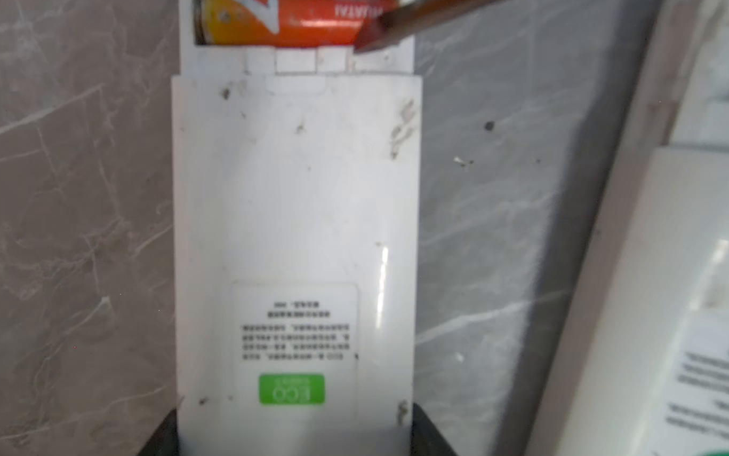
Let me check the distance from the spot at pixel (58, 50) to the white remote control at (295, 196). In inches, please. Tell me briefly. Straight line: 4.1 inches.
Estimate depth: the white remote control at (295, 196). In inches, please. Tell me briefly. Looks like 3.0 inches.
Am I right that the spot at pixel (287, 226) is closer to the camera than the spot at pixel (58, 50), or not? Yes
